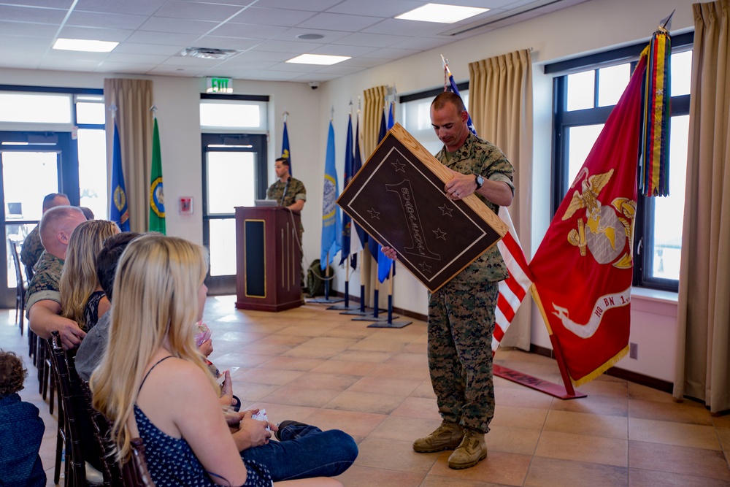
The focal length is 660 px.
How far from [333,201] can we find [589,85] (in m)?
3.38

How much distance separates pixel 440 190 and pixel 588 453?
162 centimetres

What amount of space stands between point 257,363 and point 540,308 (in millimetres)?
2279

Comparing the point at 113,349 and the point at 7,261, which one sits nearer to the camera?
the point at 113,349

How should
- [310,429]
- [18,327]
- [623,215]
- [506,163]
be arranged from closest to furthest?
[310,429], [506,163], [623,215], [18,327]

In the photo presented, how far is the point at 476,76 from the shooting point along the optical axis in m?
5.89

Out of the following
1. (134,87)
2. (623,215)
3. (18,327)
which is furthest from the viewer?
(134,87)

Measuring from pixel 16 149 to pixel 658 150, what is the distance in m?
7.28

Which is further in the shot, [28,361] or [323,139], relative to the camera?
[323,139]

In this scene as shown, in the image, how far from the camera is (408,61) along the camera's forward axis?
712cm

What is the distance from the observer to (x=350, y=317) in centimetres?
730

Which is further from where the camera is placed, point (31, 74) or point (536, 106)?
point (31, 74)

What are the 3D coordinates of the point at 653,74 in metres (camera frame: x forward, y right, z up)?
(3.90, 1.69, 0.99)

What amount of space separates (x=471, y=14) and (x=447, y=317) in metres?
3.04

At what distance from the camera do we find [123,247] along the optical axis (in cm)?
201

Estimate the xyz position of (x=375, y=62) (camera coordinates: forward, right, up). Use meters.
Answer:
(7.49, 0.12, 2.04)

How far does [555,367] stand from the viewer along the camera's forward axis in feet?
16.6

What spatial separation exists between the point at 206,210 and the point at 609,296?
20.1 feet

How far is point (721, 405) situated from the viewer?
3.93 metres

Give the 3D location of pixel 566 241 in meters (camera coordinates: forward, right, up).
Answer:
(4.37, 1.33, 0.01)

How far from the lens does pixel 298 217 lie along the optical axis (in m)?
7.91

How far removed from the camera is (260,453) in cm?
197

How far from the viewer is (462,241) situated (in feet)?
9.55
